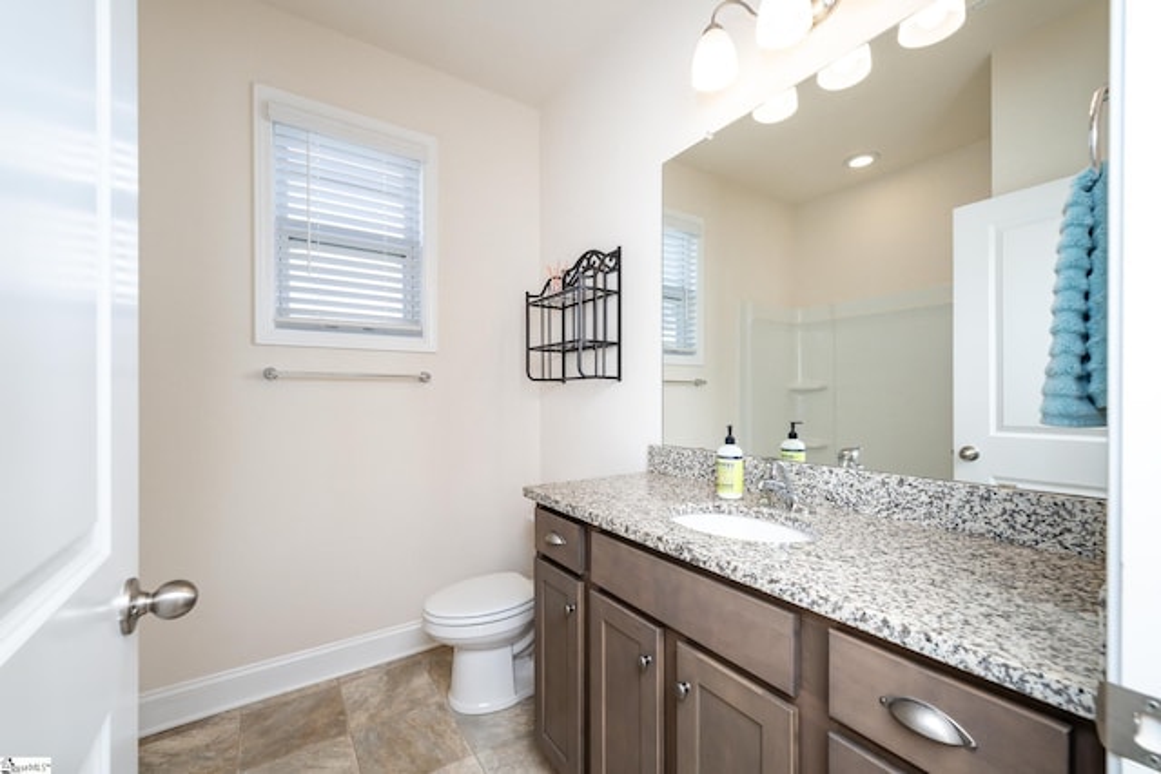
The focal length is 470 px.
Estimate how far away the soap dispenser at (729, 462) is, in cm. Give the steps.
Edges: (730, 424), (729, 500)
Physical size ≈ 21.7 cm
Size in pixels = sqrt((730 - 729)^2 + (500 - 424)^2) = 76 px
Distance = focal length * physical size / size in pixels = 470 * 21.7 / 76 = 134.2 cm
